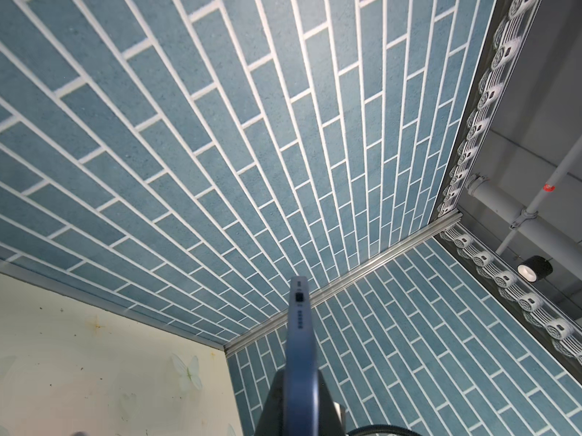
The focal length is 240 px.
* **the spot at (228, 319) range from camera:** 29 inches
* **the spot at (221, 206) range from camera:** 18 inches
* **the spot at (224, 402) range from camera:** 25 inches
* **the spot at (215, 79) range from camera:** 13 inches
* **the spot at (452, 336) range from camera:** 27 inches
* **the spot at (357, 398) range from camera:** 26 inches
